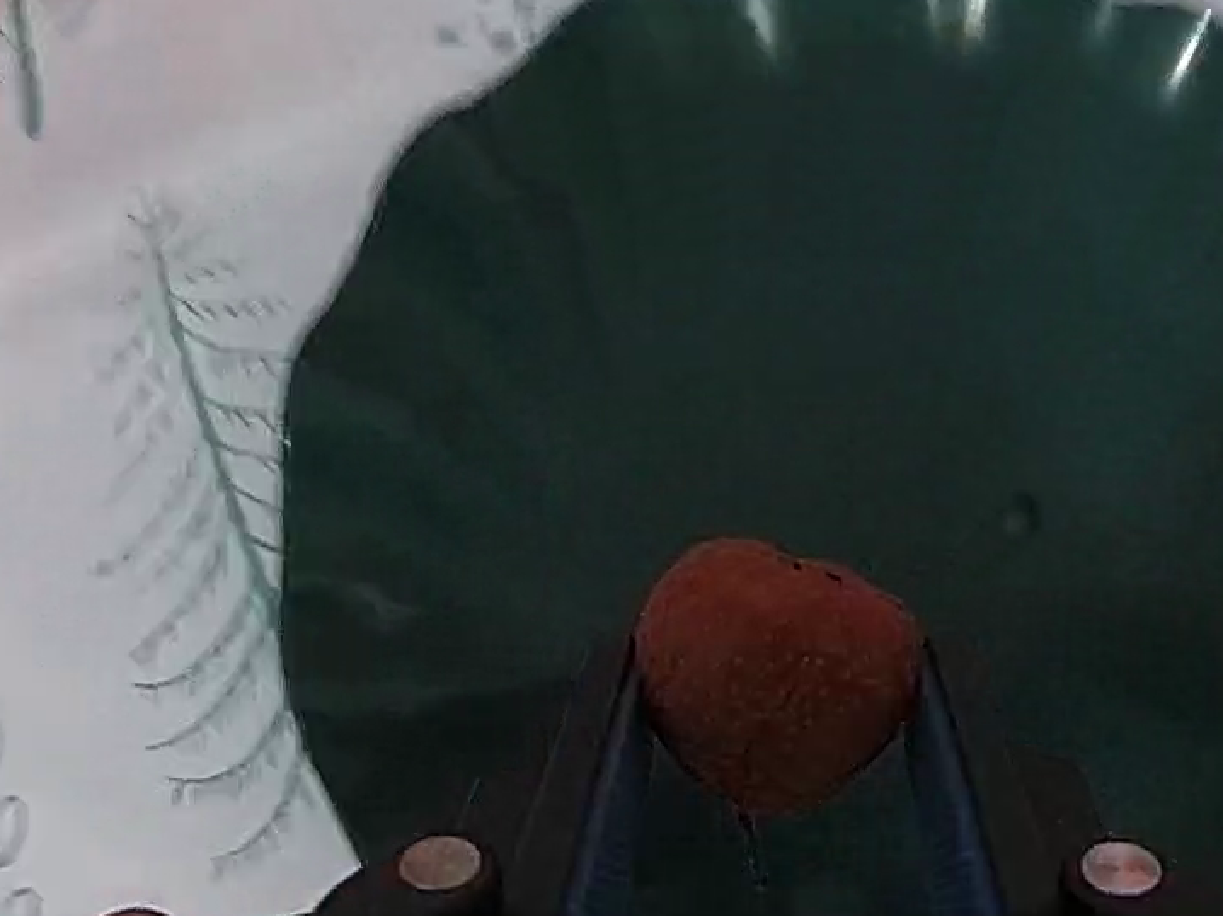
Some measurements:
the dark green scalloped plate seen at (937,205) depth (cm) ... 20
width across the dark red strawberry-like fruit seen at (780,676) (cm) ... 3
